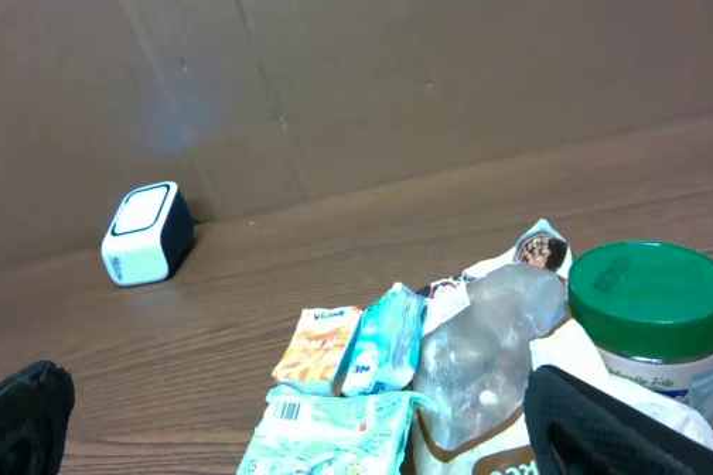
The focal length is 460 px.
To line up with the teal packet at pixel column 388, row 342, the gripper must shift right.
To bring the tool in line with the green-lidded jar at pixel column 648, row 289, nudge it right.
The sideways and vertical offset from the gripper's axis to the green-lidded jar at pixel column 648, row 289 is 163 mm right and 50 mm down.
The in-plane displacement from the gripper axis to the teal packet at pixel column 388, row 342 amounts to 52 mm right and 129 mm down.
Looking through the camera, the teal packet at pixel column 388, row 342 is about 302 mm away.
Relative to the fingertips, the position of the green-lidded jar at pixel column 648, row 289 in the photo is higher.
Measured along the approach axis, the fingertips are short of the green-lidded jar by 114 mm.
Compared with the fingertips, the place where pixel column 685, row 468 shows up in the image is lower.
